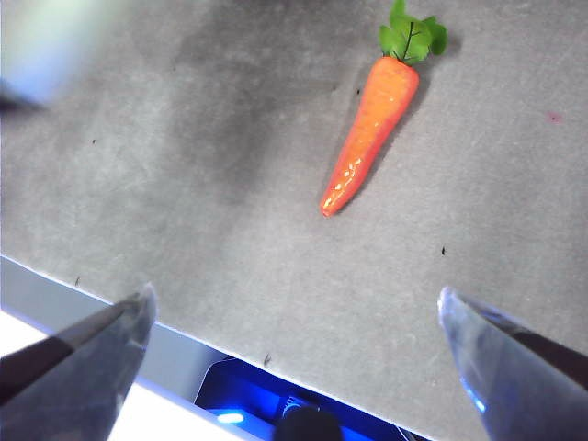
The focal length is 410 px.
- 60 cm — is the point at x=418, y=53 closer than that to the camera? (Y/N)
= Y
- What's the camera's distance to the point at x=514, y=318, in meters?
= 0.289
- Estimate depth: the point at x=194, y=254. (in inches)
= 15.1
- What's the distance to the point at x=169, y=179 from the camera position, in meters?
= 0.416
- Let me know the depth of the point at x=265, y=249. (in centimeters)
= 36.4
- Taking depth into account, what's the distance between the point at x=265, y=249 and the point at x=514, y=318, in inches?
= 7.8
